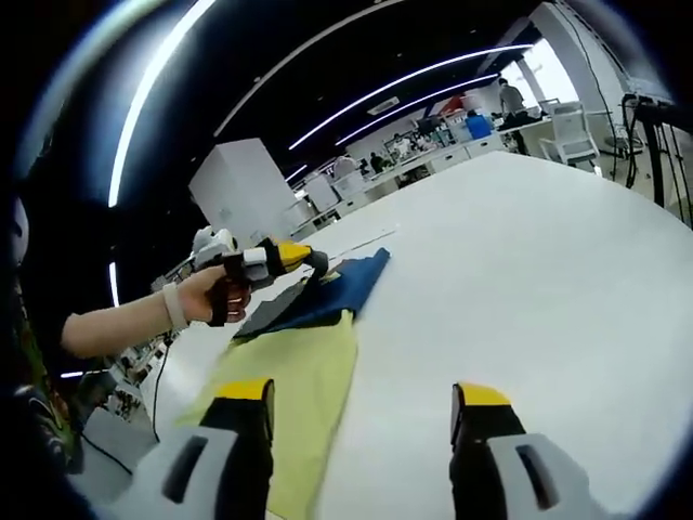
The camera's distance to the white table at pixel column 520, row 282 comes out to 17.0 centimetres.
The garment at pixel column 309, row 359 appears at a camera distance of 24.8 centimetres.
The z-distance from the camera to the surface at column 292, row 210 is 268.9 centimetres.
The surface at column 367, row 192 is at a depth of 240.5 centimetres.
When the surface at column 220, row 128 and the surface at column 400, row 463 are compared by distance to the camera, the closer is the surface at column 400, row 463.
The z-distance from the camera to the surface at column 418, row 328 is 20.2 centimetres.
